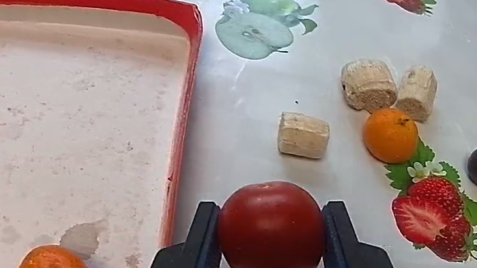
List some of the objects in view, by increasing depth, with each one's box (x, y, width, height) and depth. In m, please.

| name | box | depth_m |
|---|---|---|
| beige root vegetable piece | [277, 112, 53, 47] | 0.225 |
| orange fruit | [363, 108, 56, 56] | 0.233 |
| beige root vegetable piece | [341, 59, 57, 53] | 0.254 |
| beige root vegetable piece | [394, 66, 43, 56] | 0.264 |

